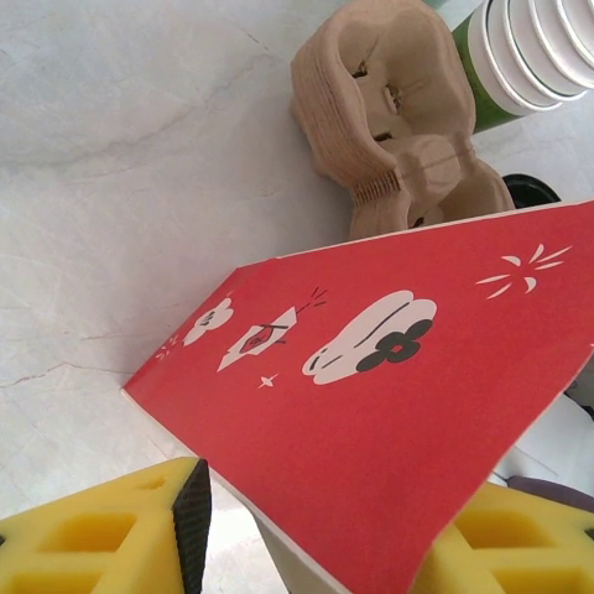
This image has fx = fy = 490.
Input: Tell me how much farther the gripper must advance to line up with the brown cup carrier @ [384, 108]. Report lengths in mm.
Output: approx. 294 mm
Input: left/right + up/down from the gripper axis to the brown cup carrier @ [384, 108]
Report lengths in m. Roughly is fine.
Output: right 0.07 m; up 0.04 m
